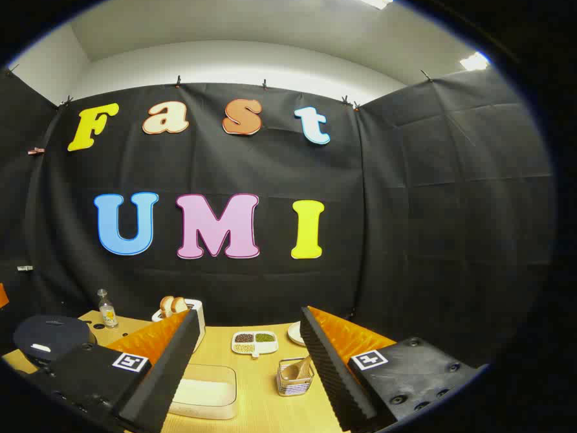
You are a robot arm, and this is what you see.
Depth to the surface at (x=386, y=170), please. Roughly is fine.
116 centimeters

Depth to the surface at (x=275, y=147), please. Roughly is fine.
104 centimeters

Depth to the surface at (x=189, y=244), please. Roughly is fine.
79 centimeters

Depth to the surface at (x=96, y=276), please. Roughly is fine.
62 centimeters

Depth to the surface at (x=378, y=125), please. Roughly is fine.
125 centimeters

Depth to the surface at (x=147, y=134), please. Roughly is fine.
77 centimeters

